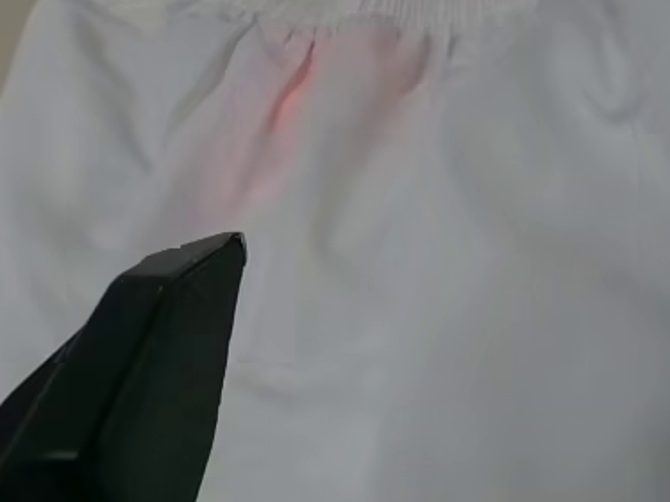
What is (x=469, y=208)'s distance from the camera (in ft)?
0.775

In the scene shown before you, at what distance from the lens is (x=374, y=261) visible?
24.2cm

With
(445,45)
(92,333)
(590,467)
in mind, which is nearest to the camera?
(92,333)

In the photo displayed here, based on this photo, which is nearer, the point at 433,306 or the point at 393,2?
the point at 433,306

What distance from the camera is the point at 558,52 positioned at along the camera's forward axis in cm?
25.0

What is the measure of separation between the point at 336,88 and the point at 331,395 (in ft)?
0.430

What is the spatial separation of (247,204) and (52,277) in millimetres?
87

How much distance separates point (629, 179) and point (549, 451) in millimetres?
89

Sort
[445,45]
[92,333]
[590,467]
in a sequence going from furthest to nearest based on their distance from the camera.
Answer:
[445,45] > [590,467] > [92,333]

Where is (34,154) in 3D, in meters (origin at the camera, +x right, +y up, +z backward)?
(-0.138, 0.045, -0.339)

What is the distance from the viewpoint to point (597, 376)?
191 millimetres

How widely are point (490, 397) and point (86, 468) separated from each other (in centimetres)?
15.5

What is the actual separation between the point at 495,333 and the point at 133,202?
0.168 m

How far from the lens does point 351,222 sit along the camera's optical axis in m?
0.253

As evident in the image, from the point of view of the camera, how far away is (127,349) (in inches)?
2.80

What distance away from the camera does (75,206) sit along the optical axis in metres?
0.315

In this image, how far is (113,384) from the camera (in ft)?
0.223

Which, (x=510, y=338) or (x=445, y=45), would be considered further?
(x=445, y=45)

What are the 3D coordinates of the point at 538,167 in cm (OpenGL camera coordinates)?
(6.9, 2.8, -23.2)

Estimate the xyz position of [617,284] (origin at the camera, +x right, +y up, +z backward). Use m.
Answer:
(0.083, -0.010, -0.201)

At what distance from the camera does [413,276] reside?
23.3cm

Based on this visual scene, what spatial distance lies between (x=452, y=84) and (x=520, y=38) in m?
0.032
